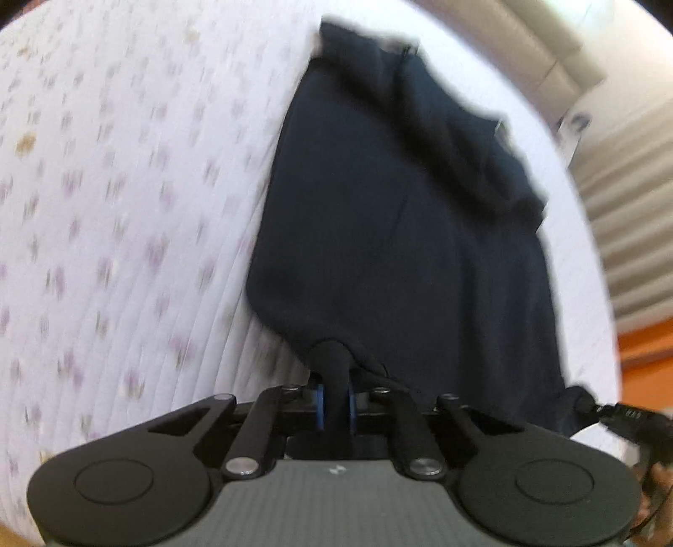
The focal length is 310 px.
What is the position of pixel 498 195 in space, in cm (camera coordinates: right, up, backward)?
(22.3, 13.7, -37.6)

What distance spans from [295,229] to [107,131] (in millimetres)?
192

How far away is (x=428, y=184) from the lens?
34.0 cm

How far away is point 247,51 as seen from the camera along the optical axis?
299 millimetres

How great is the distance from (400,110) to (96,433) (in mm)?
444

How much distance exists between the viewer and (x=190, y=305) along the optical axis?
0.192m

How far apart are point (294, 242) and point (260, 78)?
22.3cm

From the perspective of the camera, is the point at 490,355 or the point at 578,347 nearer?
the point at 490,355

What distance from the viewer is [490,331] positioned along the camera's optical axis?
298mm

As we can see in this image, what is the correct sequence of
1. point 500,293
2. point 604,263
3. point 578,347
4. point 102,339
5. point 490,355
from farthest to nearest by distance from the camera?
point 604,263, point 578,347, point 500,293, point 490,355, point 102,339

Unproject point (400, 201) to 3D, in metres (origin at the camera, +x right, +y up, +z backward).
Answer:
(0.065, 0.096, -0.307)

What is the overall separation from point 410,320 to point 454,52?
44.71 inches

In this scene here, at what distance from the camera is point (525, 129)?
89.6cm

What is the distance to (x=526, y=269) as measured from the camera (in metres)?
0.385

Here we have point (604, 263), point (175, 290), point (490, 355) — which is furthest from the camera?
point (604, 263)

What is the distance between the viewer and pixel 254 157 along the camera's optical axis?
0.254 m

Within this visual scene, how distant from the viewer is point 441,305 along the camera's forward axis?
0.286 metres

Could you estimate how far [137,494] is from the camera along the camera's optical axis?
45 mm

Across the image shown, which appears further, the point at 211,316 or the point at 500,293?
the point at 500,293

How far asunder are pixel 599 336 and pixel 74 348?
3.423 ft

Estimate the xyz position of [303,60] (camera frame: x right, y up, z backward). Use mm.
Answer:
(-46, 325, -346)

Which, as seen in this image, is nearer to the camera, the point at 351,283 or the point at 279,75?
the point at 351,283

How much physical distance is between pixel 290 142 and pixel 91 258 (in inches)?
7.94
